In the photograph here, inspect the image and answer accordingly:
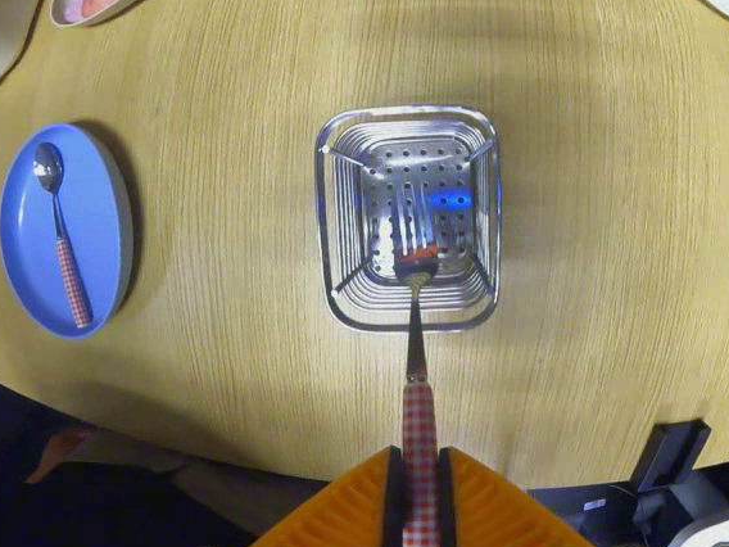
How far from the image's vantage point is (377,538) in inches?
3.29

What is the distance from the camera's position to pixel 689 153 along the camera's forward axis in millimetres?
215

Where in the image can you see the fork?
[419,383]

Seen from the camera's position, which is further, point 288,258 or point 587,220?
point 288,258

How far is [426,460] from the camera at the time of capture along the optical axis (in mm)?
127

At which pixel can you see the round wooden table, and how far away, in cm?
(682, 190), 22.2 cm

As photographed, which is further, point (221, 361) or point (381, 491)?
point (221, 361)

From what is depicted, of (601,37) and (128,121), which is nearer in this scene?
(601,37)

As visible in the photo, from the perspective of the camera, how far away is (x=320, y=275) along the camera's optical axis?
291 mm

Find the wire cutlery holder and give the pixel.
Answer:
(408, 218)

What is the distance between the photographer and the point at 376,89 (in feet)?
0.836

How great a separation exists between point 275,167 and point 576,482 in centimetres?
37.9

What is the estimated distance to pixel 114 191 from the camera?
0.285m

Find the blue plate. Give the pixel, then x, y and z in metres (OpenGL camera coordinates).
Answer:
(63,229), at (-0.293, 0.050, -0.328)

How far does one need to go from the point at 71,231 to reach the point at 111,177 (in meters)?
0.100

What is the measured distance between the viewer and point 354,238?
27.0cm

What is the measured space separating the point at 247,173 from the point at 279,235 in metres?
0.057

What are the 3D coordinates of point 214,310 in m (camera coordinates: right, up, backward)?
(-0.118, -0.032, -0.316)

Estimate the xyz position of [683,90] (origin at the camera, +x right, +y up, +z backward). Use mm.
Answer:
(216, 153, -205)

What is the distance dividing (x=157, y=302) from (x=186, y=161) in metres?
0.135

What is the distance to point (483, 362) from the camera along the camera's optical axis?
27.9cm
